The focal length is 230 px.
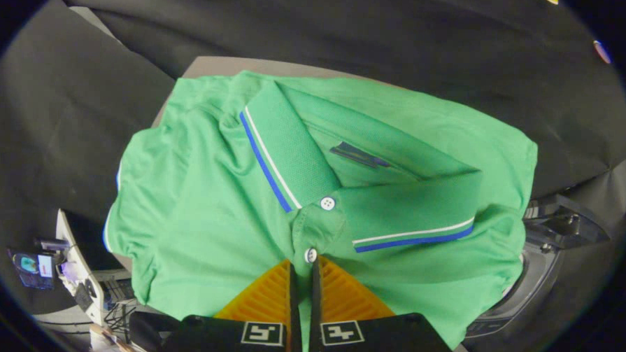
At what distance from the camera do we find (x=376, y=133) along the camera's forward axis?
15.1 cm

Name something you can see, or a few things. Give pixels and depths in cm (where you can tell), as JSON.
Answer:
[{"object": "collar", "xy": [287, 148], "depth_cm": 15.3}, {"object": "green polo shirt", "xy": [218, 211], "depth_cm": 16.3}, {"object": "white button", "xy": [310, 255], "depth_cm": 14.1}, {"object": "washing machine", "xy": [532, 281]}, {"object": "small dark label", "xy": [358, 155], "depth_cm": 15.3}, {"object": "dark cloth wall", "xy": [63, 113]}]

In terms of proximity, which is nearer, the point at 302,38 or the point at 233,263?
the point at 233,263

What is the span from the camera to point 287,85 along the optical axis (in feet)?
0.58

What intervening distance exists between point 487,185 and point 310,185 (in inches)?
5.34

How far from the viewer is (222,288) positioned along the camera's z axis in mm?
144

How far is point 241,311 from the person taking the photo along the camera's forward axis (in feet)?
0.26

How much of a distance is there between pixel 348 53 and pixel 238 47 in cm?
38.1

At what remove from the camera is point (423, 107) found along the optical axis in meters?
0.15

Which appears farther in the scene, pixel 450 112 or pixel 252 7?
pixel 252 7

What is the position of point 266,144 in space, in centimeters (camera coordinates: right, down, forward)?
(-3.3, -2.5, 15.5)

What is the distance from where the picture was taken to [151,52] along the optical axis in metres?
0.59

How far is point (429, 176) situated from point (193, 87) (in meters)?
0.23

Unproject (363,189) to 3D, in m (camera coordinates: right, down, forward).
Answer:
(0.033, 0.010, 0.145)

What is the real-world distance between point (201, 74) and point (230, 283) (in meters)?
0.26

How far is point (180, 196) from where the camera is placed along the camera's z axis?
0.567ft

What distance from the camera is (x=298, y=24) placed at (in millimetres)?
459

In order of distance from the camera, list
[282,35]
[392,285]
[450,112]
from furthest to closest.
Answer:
[282,35], [450,112], [392,285]
